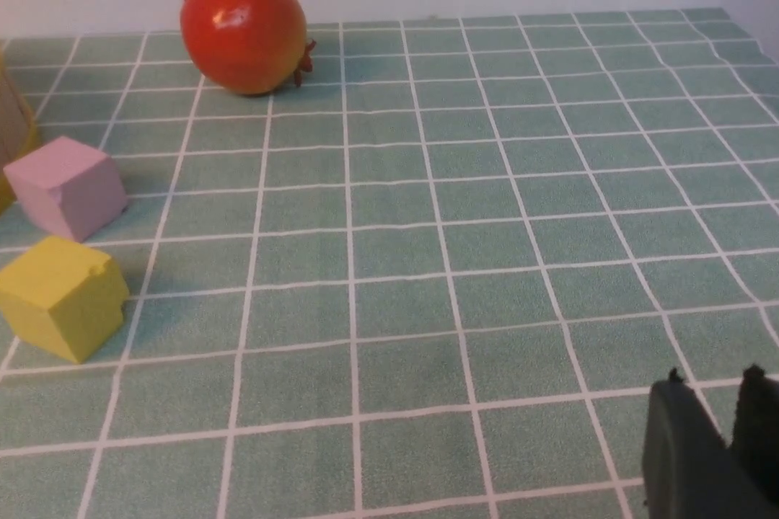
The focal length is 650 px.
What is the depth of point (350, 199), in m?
0.368
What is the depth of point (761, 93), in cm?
47.2
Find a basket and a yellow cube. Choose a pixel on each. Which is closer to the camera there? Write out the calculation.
Basket: at (10, 139), depth ≈ 35.3 cm
Yellow cube: at (58, 290), depth ≈ 26.3 cm
Compare the depths: 26.3 < 35.3
Answer: yellow cube
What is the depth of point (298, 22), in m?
0.418
